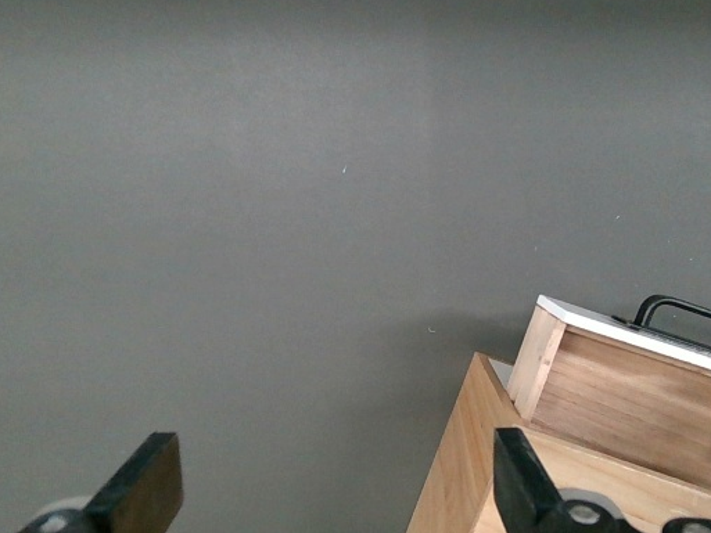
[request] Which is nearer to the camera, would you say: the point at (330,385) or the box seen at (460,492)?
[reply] The box seen at (460,492).
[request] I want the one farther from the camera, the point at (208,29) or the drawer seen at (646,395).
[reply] The point at (208,29).
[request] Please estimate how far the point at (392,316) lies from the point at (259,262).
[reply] 163 mm.
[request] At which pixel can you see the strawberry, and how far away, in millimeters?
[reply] I don't see the strawberry anywhere in the frame.
